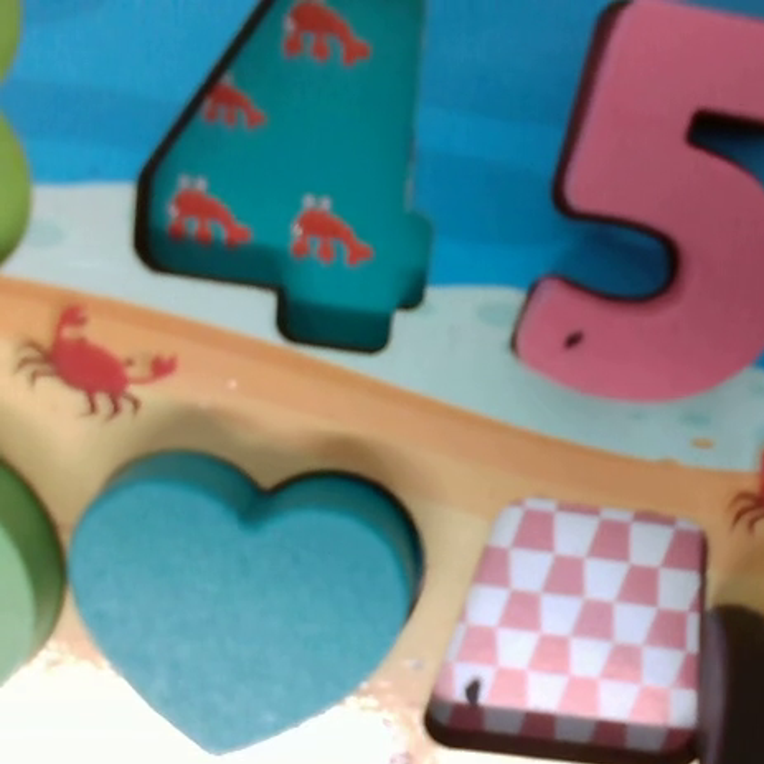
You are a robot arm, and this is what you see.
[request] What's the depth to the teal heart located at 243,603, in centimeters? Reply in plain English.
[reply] The teal heart located at 243,603 appears at a camera distance of 11 cm.
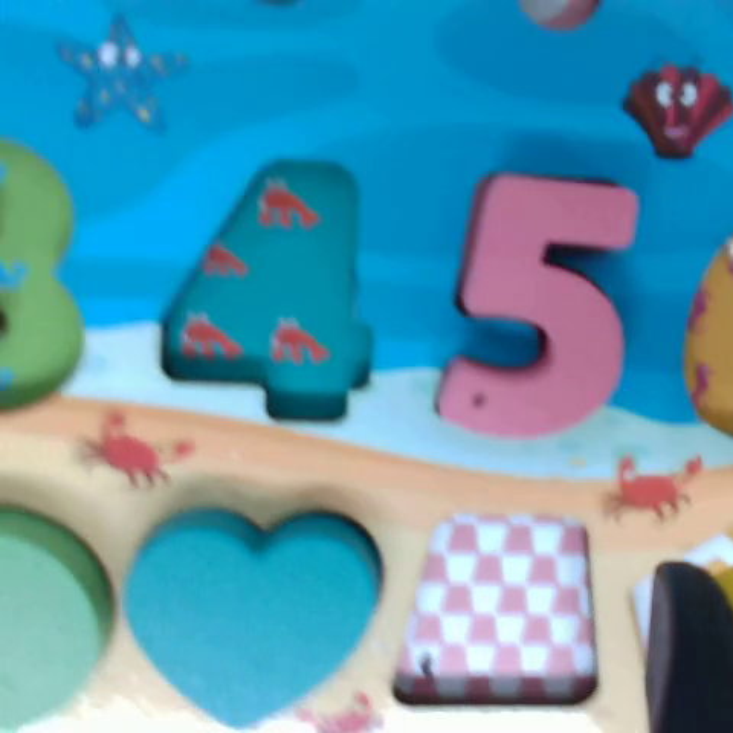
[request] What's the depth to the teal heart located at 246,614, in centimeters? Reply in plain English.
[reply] The teal heart located at 246,614 appears at a camera distance of 14 cm.
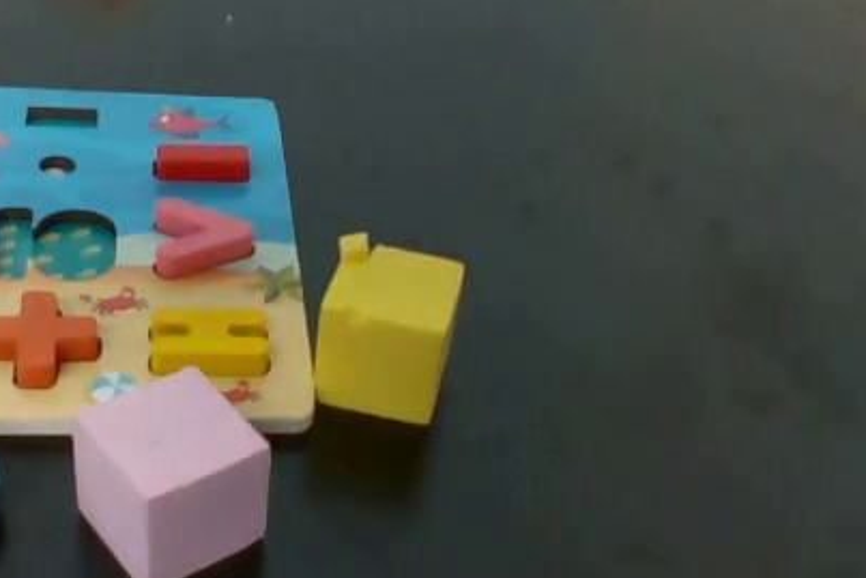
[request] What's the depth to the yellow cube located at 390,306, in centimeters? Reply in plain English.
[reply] The yellow cube located at 390,306 appears at a camera distance of 32 cm.
